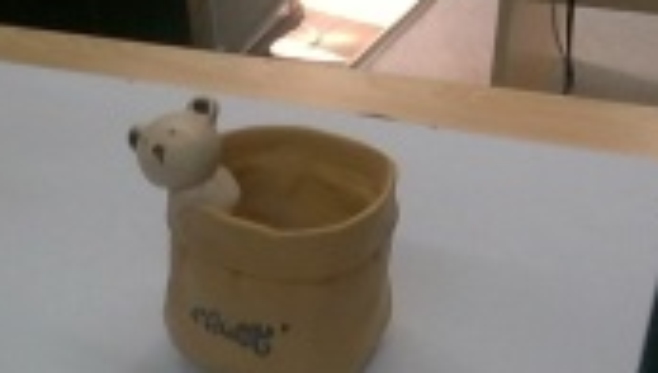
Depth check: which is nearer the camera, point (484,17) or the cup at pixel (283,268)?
Pretty sure it's the cup at pixel (283,268).
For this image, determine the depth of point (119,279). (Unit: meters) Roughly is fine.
Looks like 0.36 meters.
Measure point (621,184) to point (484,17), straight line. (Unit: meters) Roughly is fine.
My estimate is 2.15 meters.
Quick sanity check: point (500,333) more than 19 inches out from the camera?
No
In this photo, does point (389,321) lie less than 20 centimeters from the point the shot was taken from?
No
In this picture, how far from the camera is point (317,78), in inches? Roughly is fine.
Roughly 23 inches from the viewpoint.
